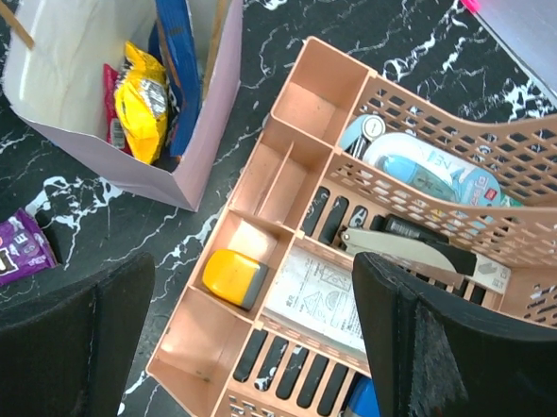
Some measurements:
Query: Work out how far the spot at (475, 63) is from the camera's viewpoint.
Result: Close to 45.8 centimetres.
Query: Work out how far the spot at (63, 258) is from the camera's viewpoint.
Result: Close to 35.2 centimetres.
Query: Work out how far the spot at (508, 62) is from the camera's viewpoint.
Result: Close to 46.7 centimetres.
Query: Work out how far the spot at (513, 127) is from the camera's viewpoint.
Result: Close to 31.8 centimetres.
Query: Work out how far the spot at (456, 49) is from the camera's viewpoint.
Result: Close to 45.6 centimetres.
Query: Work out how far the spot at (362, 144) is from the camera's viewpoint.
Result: Close to 39.0 centimetres.
